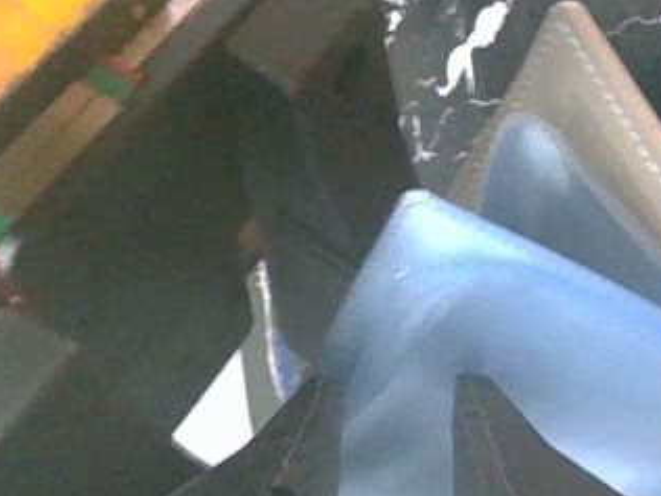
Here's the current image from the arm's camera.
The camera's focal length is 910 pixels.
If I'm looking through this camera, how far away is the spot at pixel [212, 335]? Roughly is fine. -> I'd estimate 7 inches.
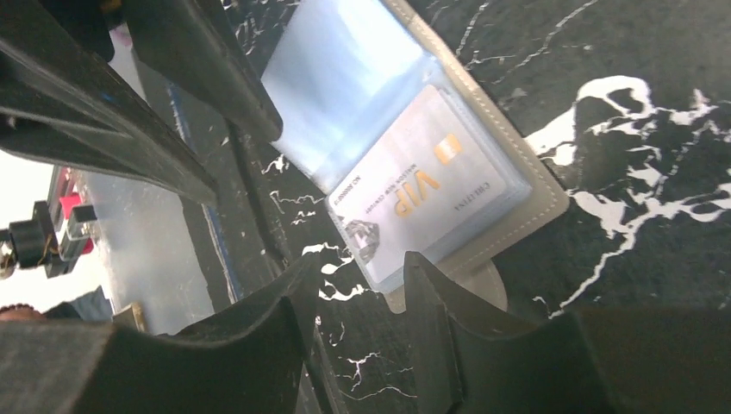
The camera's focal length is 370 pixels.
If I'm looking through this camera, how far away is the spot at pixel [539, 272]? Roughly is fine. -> I'd estimate 6 inches.
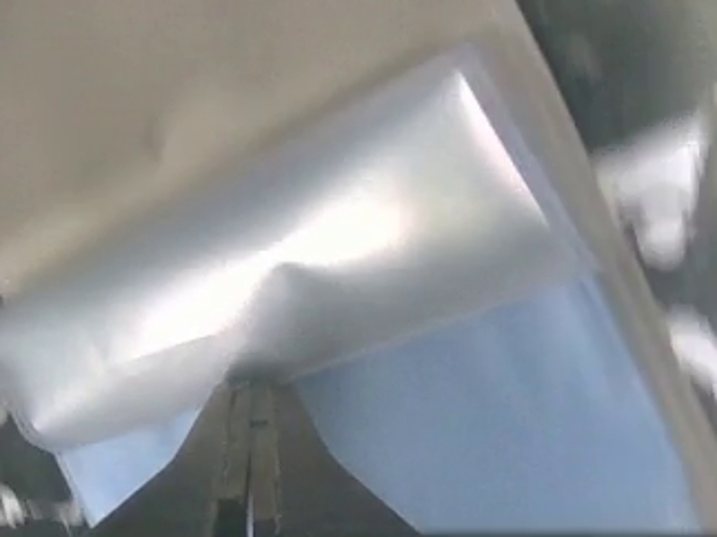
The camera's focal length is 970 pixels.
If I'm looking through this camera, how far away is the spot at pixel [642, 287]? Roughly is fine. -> I'd estimate 6 inches.
